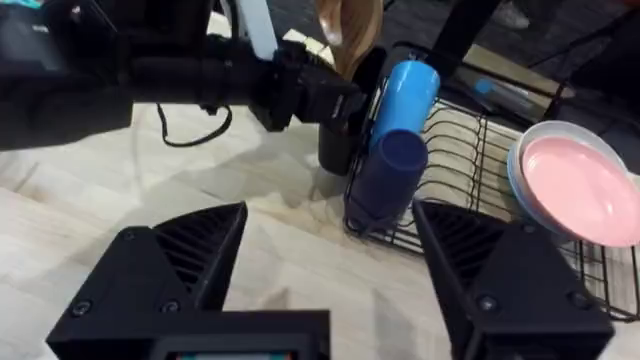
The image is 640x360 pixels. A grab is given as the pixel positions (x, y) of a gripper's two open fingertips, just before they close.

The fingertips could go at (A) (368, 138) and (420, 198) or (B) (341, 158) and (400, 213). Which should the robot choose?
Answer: A

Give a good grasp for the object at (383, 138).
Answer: [[367, 146], [419, 191]]

